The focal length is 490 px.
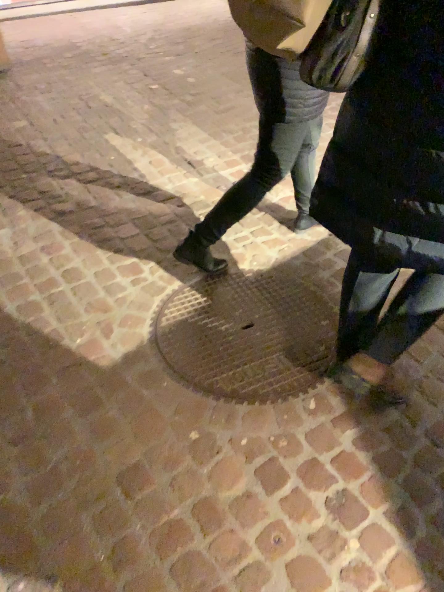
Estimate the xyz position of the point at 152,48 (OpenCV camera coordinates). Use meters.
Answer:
(-0.61, -2.15, 4.39)

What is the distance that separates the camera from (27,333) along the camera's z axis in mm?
1785

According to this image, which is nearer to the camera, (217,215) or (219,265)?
(217,215)

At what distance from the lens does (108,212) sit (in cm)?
244

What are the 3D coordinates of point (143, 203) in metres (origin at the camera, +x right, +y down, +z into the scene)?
(-0.40, -0.44, 2.53)

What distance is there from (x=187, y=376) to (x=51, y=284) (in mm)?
737

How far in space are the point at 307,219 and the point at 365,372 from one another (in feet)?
3.26

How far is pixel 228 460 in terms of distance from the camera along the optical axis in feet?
4.67

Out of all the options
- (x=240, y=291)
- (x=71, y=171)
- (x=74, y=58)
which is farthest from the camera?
(x=74, y=58)

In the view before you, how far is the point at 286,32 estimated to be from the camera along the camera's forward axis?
855mm

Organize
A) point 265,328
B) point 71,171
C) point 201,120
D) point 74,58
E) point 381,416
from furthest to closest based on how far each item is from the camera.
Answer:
point 74,58
point 201,120
point 71,171
point 265,328
point 381,416

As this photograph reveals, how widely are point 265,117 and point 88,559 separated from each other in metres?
1.39

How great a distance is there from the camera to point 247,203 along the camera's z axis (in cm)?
187

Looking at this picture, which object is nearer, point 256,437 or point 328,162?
point 328,162

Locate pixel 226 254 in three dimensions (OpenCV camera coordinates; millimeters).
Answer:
(25, -159, 2217)

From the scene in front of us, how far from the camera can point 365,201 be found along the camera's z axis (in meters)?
1.14

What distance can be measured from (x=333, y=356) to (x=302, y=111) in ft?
2.74

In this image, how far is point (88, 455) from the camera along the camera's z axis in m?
1.42

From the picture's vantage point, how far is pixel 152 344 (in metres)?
1.78

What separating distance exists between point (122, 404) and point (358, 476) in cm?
74

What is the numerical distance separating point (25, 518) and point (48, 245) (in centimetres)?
125

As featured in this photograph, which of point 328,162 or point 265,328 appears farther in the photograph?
point 265,328

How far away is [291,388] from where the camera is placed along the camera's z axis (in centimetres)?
164
